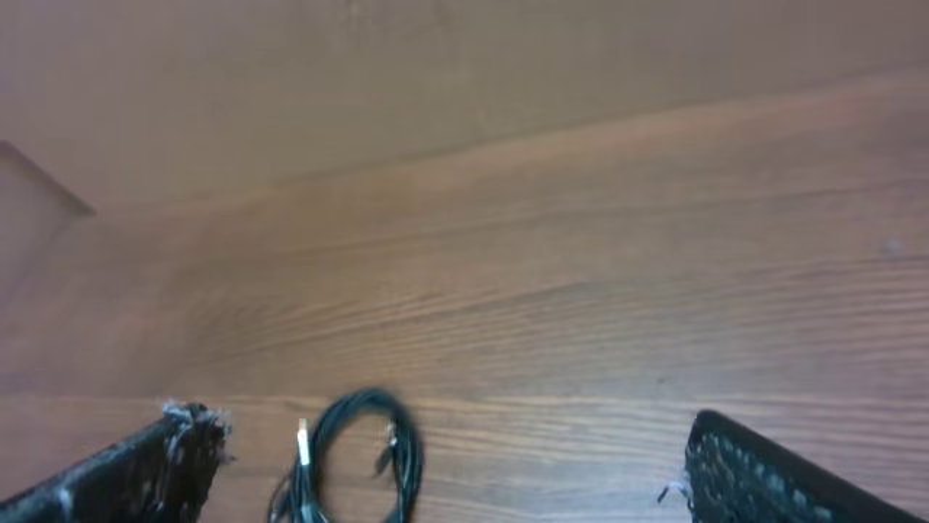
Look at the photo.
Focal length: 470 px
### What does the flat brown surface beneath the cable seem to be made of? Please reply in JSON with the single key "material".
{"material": "wood"}

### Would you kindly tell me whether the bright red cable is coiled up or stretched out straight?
It is coiled up, but the cable is dark, close to black, rather than bright red.

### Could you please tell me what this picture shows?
A coiled dark cable with metal-tipped plugs lies on a brown wood-grained surface, with the two worn black fingers of a gripper reaching in from the lower corners.

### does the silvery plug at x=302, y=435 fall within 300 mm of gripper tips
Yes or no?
No

